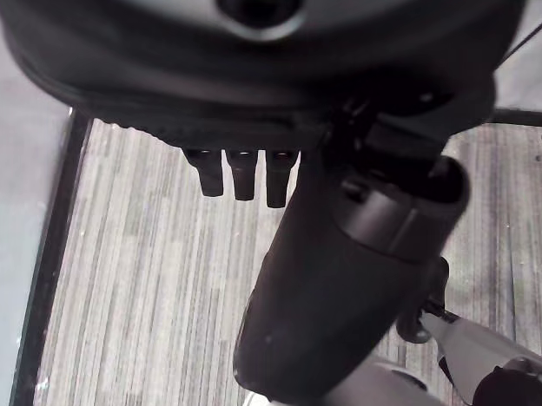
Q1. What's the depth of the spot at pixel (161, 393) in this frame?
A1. 570 millimetres

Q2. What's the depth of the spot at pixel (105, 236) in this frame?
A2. 645 millimetres

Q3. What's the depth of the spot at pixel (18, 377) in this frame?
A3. 547 millimetres

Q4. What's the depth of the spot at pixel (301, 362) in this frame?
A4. 96 millimetres

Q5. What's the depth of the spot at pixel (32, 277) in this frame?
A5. 580 millimetres

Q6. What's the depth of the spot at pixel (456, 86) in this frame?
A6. 50 millimetres

